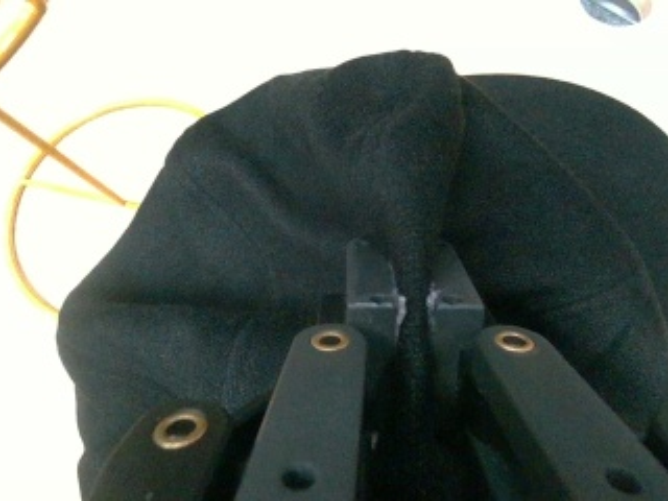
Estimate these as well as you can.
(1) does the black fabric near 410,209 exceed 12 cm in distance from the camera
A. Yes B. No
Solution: B
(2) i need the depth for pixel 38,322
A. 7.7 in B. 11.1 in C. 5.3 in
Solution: B
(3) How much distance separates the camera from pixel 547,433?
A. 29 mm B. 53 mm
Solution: B
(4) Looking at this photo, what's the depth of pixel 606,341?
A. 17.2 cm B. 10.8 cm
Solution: B
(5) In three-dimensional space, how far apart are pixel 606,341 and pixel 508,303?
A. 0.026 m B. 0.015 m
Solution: A
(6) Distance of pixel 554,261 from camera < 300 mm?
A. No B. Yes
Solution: B
